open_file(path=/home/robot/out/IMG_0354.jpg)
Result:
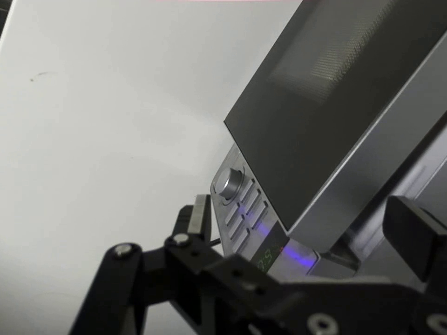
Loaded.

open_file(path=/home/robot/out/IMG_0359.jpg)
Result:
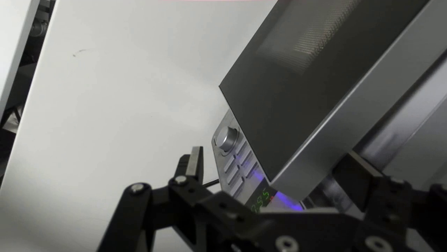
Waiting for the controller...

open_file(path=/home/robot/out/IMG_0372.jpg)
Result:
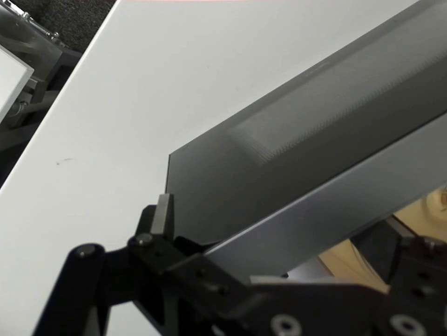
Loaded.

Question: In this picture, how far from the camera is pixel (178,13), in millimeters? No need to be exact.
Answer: 336 millimeters.

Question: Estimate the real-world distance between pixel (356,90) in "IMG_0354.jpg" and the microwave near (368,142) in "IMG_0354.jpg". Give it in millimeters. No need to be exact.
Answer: 41 millimeters.

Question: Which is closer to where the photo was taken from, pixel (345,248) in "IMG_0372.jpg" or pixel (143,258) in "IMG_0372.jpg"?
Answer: Pixel (143,258) in "IMG_0372.jpg".

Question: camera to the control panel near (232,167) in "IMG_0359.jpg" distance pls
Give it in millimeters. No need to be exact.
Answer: 272 millimeters.

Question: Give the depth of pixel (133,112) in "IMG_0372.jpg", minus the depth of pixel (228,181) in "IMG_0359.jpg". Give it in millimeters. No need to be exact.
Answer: 94 millimeters.

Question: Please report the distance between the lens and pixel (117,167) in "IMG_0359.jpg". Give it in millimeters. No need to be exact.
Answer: 405 millimeters.

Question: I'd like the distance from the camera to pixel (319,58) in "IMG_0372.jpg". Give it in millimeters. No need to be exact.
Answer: 371 millimeters.

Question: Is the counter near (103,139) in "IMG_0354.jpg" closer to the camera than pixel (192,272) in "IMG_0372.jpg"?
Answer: No.

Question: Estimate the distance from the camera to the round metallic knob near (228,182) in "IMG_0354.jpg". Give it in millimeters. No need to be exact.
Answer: 316 millimeters.

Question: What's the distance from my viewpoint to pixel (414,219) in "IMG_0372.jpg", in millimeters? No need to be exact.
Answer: 388 millimeters.

